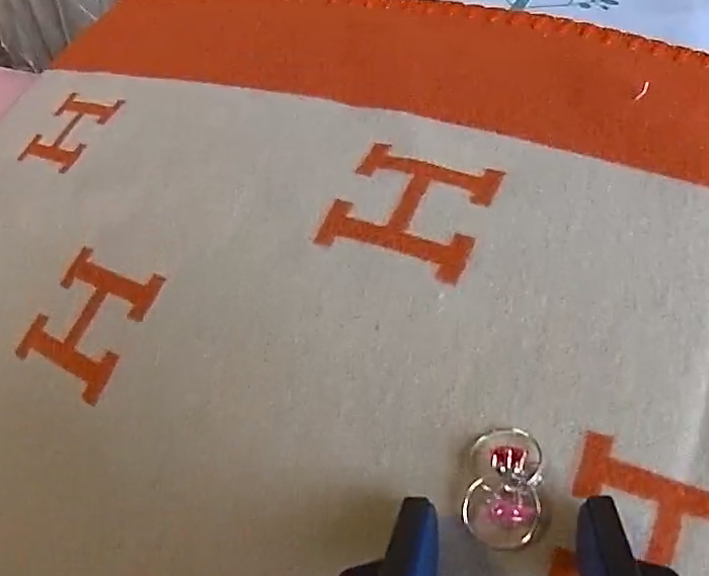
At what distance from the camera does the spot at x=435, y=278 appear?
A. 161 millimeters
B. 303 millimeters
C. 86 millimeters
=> A.
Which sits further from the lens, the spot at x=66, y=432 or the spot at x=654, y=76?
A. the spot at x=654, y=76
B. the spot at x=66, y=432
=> A.
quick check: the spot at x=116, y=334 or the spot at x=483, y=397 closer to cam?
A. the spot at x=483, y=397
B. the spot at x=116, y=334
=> A.
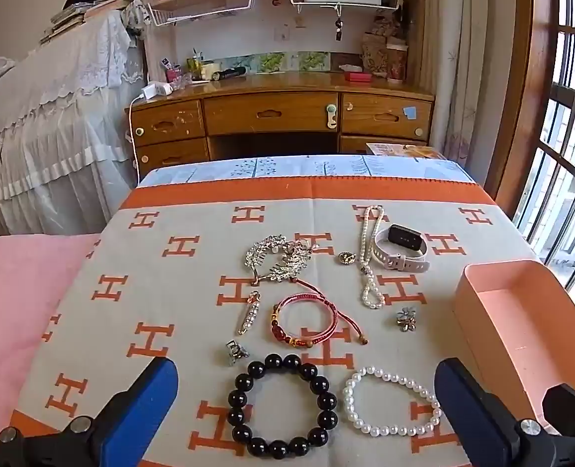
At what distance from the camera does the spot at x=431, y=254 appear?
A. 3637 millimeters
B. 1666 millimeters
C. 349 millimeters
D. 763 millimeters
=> C.
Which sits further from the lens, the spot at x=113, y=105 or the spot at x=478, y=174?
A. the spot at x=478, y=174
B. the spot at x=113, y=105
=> B.
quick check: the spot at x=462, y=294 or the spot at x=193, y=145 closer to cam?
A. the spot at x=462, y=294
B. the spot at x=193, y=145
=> A.
